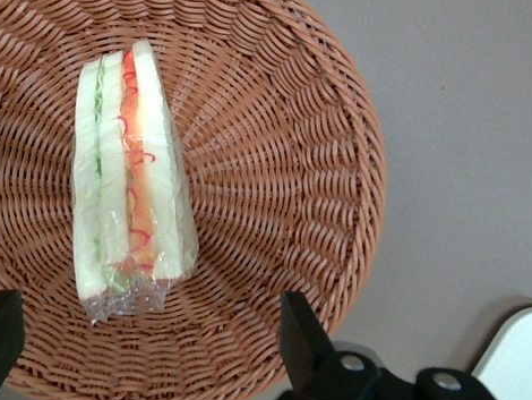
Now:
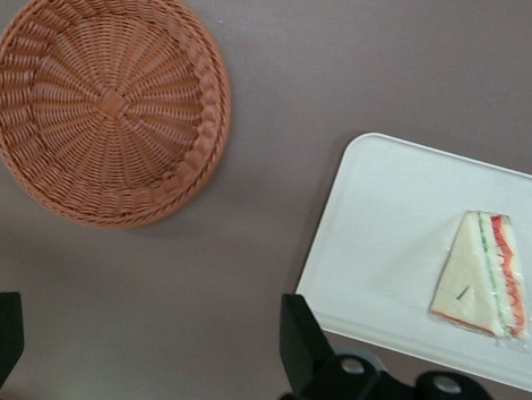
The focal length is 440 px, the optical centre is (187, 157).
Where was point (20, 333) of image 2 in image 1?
on the gripper
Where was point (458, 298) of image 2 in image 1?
out of view
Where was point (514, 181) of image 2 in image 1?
out of view
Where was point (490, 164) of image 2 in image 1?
out of view
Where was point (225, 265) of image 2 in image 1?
out of view
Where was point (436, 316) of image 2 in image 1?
out of view
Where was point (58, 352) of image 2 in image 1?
out of view
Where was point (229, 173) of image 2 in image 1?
hidden
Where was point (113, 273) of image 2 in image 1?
out of view
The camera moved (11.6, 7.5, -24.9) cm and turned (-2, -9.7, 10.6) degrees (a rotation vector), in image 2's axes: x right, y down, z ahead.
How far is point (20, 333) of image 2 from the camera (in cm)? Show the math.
Match in image 1: it moves with the camera, so can't triangulate
Depth by eye ≈ 15.1 cm
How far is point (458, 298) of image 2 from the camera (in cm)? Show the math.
Match in image 1: out of view, so can't triangulate
Depth by eye ≈ 55.4 cm
